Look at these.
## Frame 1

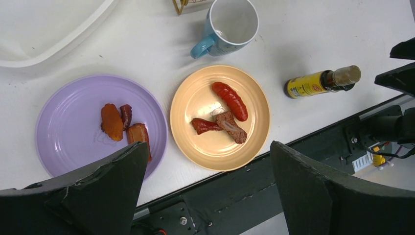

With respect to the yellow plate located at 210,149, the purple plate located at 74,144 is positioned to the left in the frame.
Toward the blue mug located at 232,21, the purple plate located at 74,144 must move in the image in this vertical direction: up.
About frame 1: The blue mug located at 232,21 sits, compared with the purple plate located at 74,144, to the right in the photo.
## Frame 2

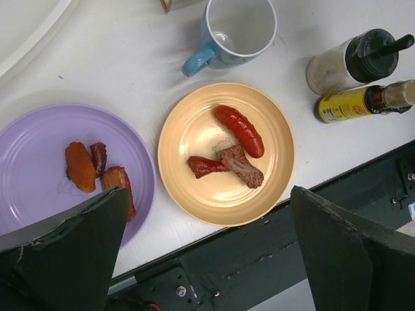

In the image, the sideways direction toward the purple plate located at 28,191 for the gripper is left.
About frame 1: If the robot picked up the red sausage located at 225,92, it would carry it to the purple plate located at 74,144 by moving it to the left in the frame.
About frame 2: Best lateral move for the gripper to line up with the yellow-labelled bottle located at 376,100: right.
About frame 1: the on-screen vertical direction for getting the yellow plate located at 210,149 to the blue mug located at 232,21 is up
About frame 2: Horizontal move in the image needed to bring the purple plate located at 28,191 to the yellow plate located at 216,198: right.
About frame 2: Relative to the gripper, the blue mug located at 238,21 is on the right.
